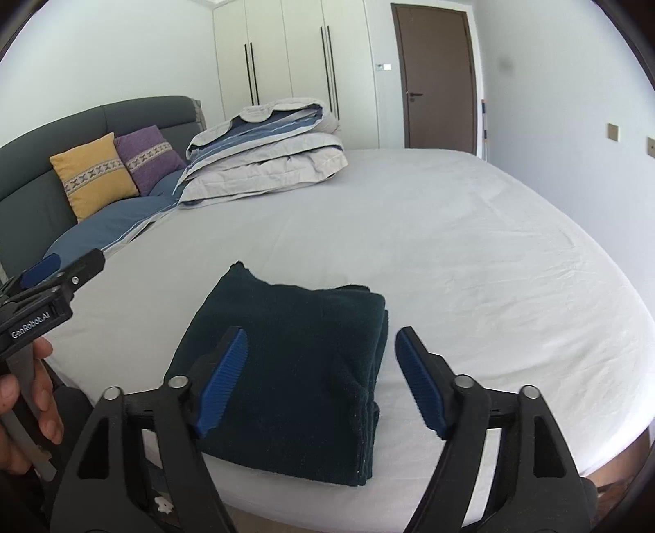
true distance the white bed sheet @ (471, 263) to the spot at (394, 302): 18.3 centimeters.
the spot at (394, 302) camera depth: 35.7 centimeters.
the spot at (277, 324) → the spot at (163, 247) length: 53.5 centimeters.
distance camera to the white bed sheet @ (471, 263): 40.4 centimeters.
